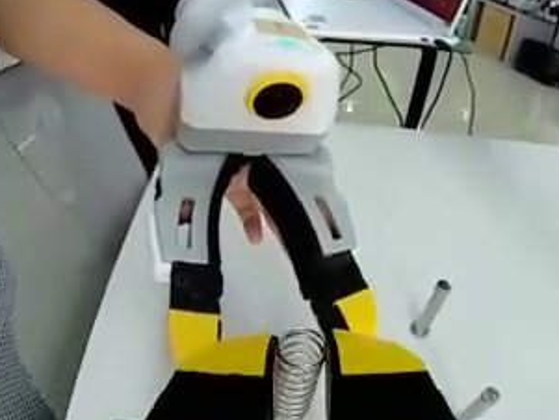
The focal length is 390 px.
Say the depth of the point at (x=77, y=363). Round it.
Answer: 11 inches.
For my depth test, please say which of the point at (x=290, y=220) and the point at (x=502, y=374) is the farther object.
Answer: The point at (x=502, y=374).
Which of the point at (x=387, y=134) and the point at (x=489, y=103) is at the front, depth-wise?
Answer: The point at (x=387, y=134).
For this photo, is the point at (x=522, y=413) or the point at (x=125, y=147) closer to the camera?
Answer: The point at (x=522, y=413).
Measure the straight-line distance from the point at (x=387, y=134) to the point at (x=77, y=363). Round it.
Answer: 20 inches.
How far apart are the point at (x=522, y=413) and the point at (x=125, y=147) in real space, point to point? Round it.
Answer: 18 inches.
